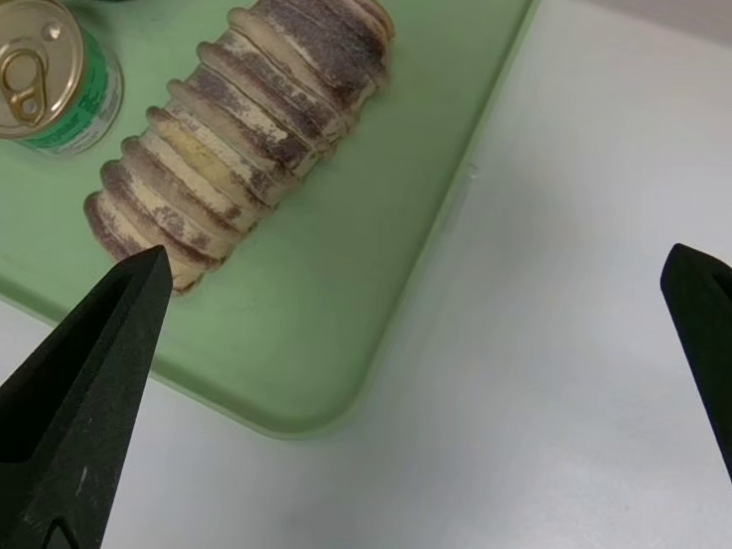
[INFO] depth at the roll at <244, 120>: 25.6 cm.
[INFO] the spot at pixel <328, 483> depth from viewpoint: 27.2 cm.
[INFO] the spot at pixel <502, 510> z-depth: 25.9 cm.
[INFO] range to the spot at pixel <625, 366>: 25.9 cm.
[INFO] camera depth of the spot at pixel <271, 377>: 28.1 cm.
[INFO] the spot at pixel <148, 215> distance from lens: 25.5 cm.
